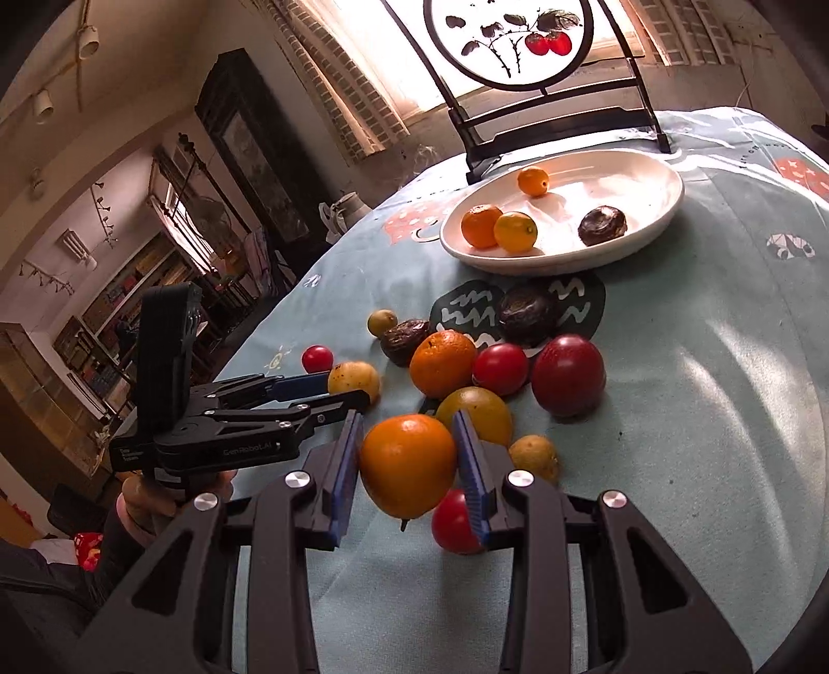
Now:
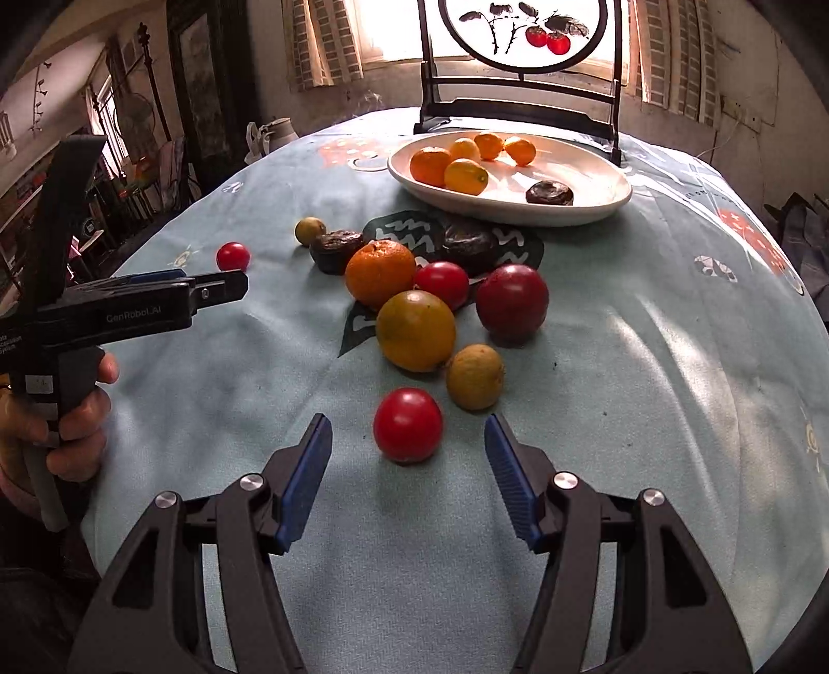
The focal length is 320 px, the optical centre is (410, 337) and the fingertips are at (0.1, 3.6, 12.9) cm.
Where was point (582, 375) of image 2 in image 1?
[650, 440]
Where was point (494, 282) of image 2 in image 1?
[546, 358]
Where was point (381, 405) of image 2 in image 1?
[440, 506]
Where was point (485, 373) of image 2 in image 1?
[533, 467]
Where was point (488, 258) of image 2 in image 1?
[547, 323]
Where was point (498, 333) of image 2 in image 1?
[555, 413]
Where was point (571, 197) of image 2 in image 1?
[622, 221]
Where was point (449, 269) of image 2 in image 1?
[504, 351]
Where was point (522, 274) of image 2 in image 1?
[573, 345]
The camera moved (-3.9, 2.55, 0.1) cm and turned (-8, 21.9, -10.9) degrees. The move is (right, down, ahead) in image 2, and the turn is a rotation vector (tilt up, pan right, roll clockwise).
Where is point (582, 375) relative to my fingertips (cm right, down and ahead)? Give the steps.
Match in image 1: (650, 440)
Lens distortion: too large to triangulate
Estimated depth ≈ 15.0 cm
Right of the camera ≈ 9.1 cm
Down from the camera ≈ 2.0 cm
From the fingertips = (right, down, depth) − fingertips = (9.1, 2.0, 15.0) − (0.1, 3.6, 12.9) = (9.0, -1.6, 2.1) cm
If I closed now, would that point be between the fingertips? no
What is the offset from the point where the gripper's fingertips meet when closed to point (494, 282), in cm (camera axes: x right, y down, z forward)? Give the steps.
Match in image 1: (546, 358)
Lens distortion: small
Without the rotation = (546, 358) rotated by (8, -21.9, 10.9) degrees = (415, 325)
Disparity in x = 415 − 494 = -79 px
Pixels from centre = 415 − 410 = 5 px
Depth = (focal length × move right − pixels from centre × move ahead) / disparity = (320 × (-3.9) − 5 × 0.1) / (-79) = (-1248 − 0.5) / (-79) = -1248.5 / (-79) = 15.8 cm
Right of the camera ≈ 4.3 cm
Down from the camera ≈ -2.8 cm
From the fingertips = (right, down, depth) − fingertips = (4.3, -2.8, 15.8) − (0.1, 3.6, 12.9) = (4.2, -6.4, 2.9) cm
If I closed now, would that point be between the fingertips? no
